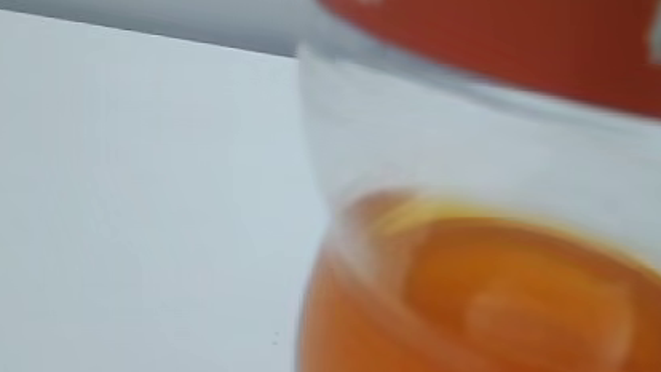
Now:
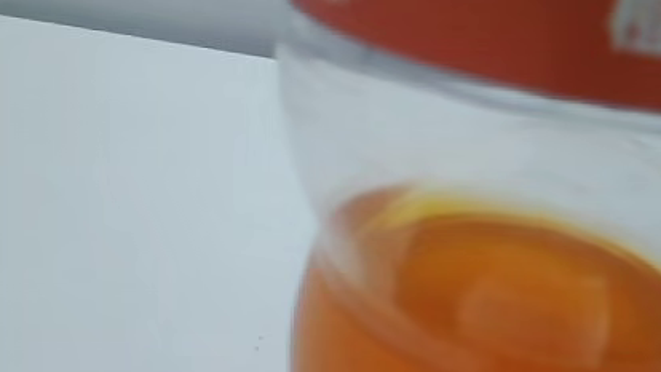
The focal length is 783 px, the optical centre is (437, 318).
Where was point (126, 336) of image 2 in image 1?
[145, 330]
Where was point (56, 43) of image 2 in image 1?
[71, 41]
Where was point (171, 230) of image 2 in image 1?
[187, 227]
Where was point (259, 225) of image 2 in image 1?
[273, 223]
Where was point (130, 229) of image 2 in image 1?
[147, 225]
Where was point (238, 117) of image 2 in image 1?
[251, 115]
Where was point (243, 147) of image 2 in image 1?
[256, 145]
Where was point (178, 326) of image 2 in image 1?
[195, 321]
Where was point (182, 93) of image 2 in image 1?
[196, 91]
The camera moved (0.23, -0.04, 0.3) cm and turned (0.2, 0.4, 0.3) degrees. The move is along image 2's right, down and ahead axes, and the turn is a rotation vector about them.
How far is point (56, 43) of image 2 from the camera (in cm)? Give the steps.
Same point in image 1: (71, 41)
Lens distortion: small
With the camera's turn undone = (71, 41) rotated by (-0.2, -0.4, -0.3) degrees = (63, 45)
Shift in x = 63 - 56 = 7 px, too small to triangulate
Estimated depth ≈ 42.6 cm
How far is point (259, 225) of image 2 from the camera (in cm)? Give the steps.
Same point in image 1: (273, 223)
Lens distortion: small
With the camera's turn undone = (273, 223) rotated by (-0.2, -0.4, -0.3) degrees = (267, 227)
Shift in x = 267 - 259 = 8 px, too small to triangulate
Estimated depth ≈ 28.5 cm
